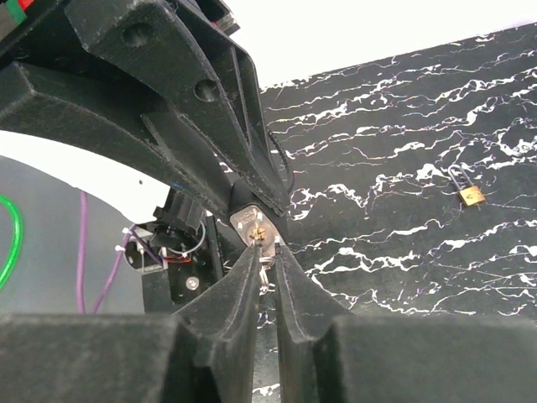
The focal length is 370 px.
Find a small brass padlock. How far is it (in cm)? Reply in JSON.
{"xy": [471, 195], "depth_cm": 56.0}
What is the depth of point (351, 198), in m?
0.58
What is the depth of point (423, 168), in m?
0.59
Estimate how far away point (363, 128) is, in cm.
63.7
